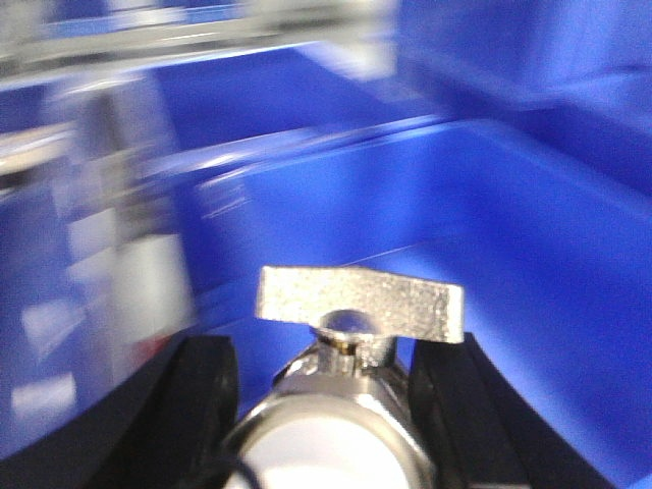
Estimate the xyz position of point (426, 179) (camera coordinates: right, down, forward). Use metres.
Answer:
(0.135, -0.051, 0.607)

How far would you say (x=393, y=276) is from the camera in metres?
0.10

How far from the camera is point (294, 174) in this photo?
0.52 meters

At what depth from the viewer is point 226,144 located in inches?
36.36

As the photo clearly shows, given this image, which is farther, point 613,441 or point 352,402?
point 613,441

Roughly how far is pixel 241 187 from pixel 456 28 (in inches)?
20.16

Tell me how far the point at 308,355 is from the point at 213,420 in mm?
27

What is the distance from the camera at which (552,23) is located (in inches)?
25.65

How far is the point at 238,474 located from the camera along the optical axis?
3.47 inches

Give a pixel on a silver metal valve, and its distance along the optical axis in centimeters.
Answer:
(357, 303), 10.6 centimeters

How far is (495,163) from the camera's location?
22.24 inches

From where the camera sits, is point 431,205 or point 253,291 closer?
point 253,291

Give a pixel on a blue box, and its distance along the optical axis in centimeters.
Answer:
[500,234], 59.4 centimeters

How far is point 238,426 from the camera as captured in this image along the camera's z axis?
0.319 feet

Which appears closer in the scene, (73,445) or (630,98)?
(73,445)

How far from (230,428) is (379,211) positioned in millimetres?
517

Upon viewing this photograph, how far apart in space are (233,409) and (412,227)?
0.55 m

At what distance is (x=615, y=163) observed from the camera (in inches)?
23.26

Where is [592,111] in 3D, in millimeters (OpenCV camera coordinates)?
(330, -131, 602)
